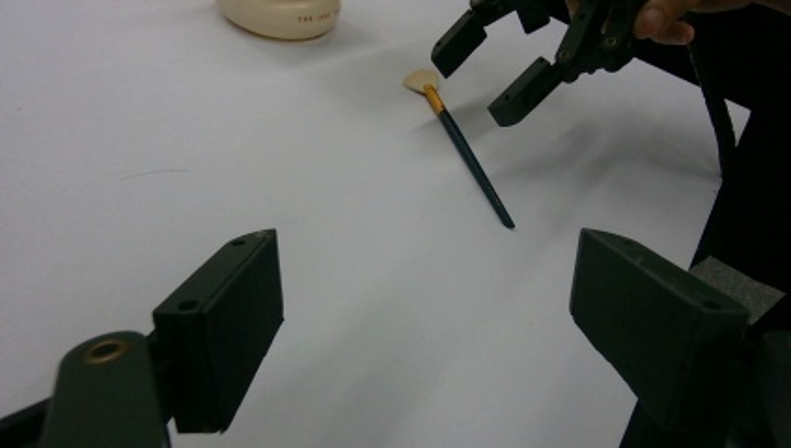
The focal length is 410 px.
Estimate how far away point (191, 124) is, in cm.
23.6
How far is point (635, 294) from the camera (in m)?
0.079
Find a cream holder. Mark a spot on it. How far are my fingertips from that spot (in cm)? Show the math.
Where the fingertips would meet: pixel (432, 247), depth ≈ 11.2 cm
Cream holder: pixel (280, 19), depth ≈ 30.4 cm
Ahead = object depth - fingertip depth = 30.4 - 11.2 = 19.2 cm
Right of the fingertips ≈ -9.6 cm
Down from the fingertips ≈ -16.1 cm
Distance = sqrt(ahead^2 + right^2 + down^2) = sqrt(19.2^2 + (-9.6)^2 + (-16.1)^2) = 26.8 cm
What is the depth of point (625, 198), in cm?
28.7
